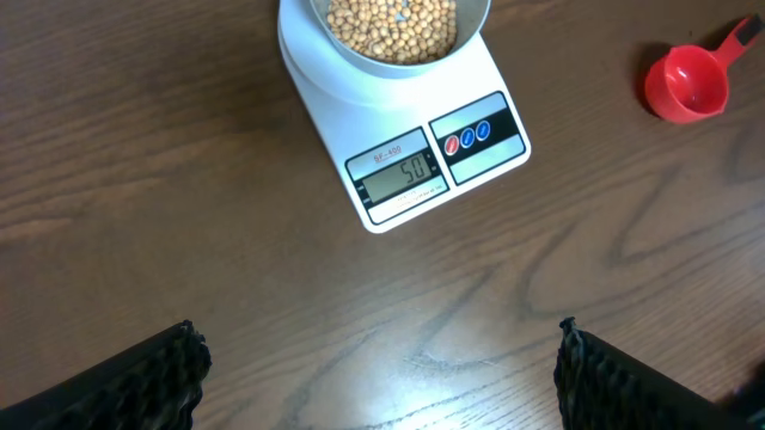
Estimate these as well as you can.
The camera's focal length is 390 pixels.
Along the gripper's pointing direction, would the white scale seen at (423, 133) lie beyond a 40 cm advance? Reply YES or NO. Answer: NO
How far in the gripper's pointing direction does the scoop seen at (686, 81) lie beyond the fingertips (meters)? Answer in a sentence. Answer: The forward offset of the scoop seen at (686, 81) from the gripper's fingertips along the gripper's pointing direction is 0.29 m.
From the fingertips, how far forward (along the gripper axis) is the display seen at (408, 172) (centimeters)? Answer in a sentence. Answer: Along where the gripper points, the separation between its tips and the display seen at (408, 172) is 22 cm.
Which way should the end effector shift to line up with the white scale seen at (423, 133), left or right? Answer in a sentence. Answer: The lateral correction needed for the white scale seen at (423, 133) is to the right.
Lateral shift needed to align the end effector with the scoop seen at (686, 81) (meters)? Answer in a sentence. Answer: The TCP must translate sideways to align with the scoop seen at (686, 81), by 0.27 m to the right.
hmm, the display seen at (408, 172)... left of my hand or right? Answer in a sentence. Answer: To bring the tool in line with the display seen at (408, 172), nudge it right.
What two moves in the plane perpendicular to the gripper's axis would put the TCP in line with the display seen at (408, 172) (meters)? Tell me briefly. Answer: Move 0.02 m to the right and 0.03 m down.
